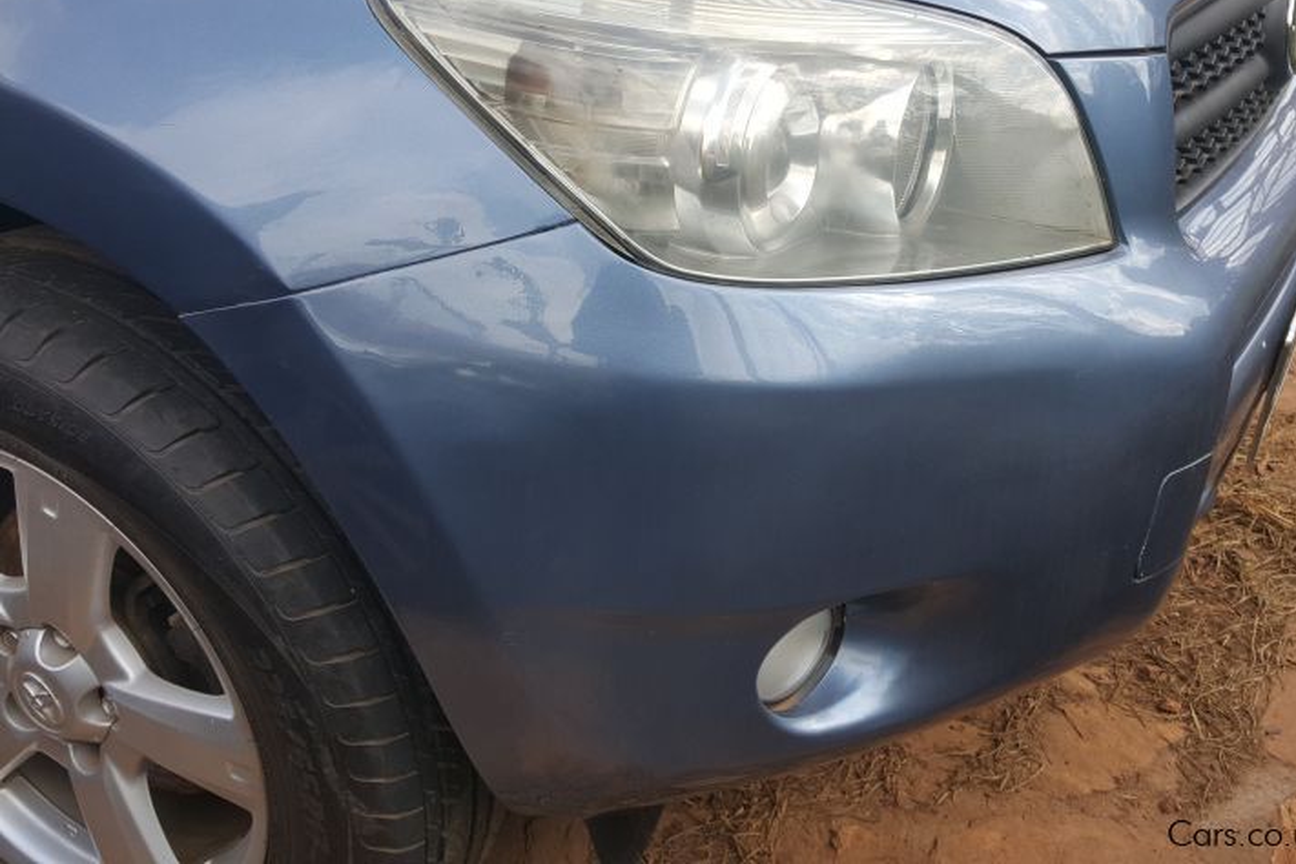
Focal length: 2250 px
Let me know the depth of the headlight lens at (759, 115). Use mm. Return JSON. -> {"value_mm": 1594}
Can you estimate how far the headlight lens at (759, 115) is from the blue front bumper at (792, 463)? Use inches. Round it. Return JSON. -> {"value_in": 10}
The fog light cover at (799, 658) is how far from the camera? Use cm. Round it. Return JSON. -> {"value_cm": 169}
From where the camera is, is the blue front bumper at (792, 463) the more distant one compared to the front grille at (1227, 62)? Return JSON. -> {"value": false}
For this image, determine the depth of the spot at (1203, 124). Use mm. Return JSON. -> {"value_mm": 1889}
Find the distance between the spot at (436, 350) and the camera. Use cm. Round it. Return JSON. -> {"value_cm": 154}
